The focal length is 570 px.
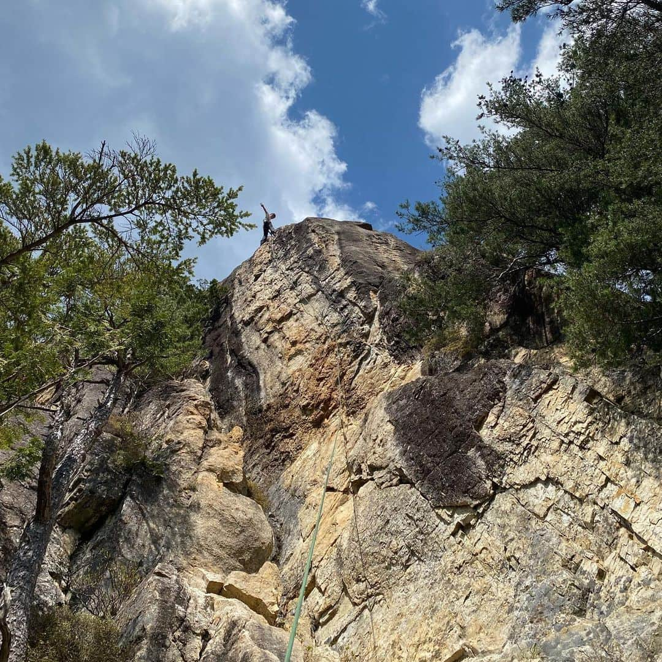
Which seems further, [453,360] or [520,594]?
[453,360]

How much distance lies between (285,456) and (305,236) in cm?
980

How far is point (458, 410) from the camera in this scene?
38.4 feet

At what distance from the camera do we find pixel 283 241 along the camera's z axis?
24.3m

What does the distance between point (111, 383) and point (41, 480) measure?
3637 mm

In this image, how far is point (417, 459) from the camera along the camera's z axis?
1163 centimetres

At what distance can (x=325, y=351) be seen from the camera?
18922 mm

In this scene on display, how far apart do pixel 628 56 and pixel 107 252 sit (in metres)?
11.5

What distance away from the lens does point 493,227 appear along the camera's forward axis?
1427 cm

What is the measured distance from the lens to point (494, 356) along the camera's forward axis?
13297mm

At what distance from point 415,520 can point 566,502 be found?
285cm

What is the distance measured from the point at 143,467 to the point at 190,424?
7.26ft

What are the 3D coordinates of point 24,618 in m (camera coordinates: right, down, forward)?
(-5.39, 5.06, 9.95)

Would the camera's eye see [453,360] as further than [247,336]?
No

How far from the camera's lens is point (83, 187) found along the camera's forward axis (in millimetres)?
10352

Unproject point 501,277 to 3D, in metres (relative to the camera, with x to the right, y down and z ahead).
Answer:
(4.34, -1.37, 14.41)

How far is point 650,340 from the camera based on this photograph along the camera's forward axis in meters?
9.91

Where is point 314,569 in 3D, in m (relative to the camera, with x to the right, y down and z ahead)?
(-0.36, 5.22, 12.38)

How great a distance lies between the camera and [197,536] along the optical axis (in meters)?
13.6

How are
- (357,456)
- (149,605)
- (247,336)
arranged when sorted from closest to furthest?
(149,605), (357,456), (247,336)

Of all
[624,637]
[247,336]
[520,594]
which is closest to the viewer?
[624,637]

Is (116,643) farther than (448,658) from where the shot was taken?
Yes

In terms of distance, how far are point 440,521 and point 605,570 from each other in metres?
2.96
